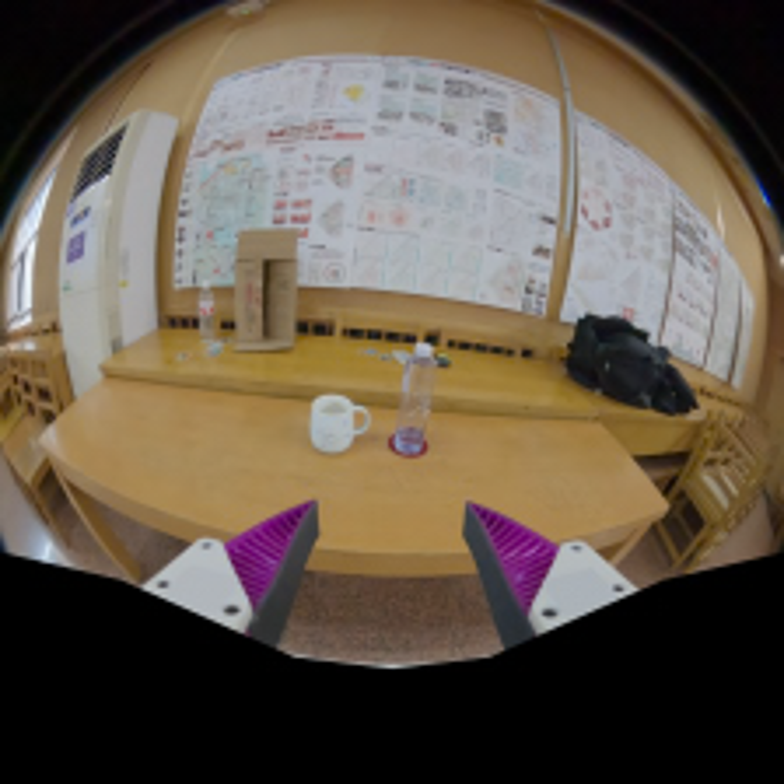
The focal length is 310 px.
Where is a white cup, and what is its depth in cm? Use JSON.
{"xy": [334, 432], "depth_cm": 58.4}
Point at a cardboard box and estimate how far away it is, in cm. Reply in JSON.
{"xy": [264, 267], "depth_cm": 91.4}
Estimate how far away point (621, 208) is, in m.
0.96
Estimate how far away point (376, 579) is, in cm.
106.7
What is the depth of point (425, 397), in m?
0.59
